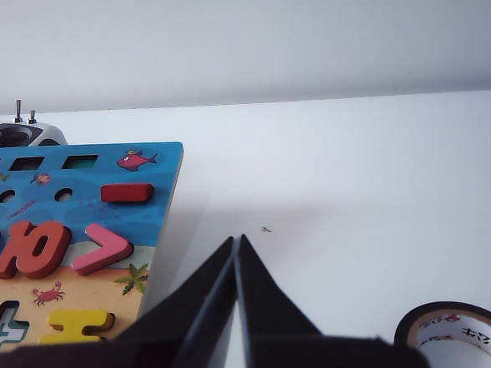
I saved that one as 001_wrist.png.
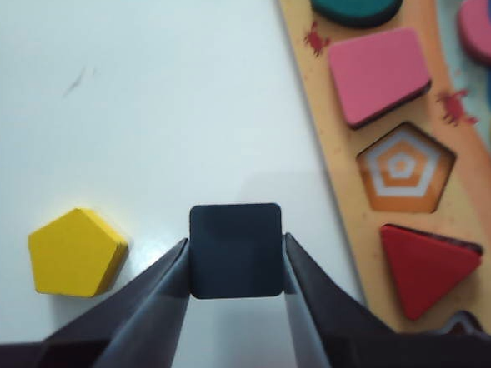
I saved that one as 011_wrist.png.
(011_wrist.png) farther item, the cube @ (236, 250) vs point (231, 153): point (231, 153)
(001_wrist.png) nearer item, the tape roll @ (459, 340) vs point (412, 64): the tape roll @ (459, 340)
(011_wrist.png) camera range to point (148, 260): 16.3 cm
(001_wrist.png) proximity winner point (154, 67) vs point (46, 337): point (46, 337)
